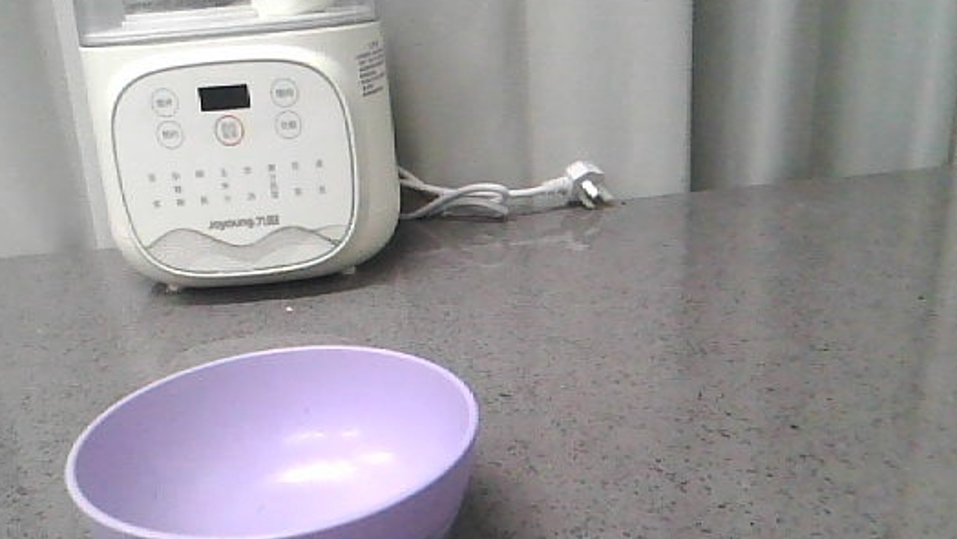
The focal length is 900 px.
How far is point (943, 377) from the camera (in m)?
0.422
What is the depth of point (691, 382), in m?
0.437
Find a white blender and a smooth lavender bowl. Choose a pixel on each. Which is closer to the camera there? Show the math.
White blender: at (236, 72), depth ≈ 54.5 cm
Smooth lavender bowl: at (236, 459), depth ≈ 34.5 cm
Compare the depths: 34.5 < 54.5
Answer: smooth lavender bowl
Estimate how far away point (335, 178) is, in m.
0.572
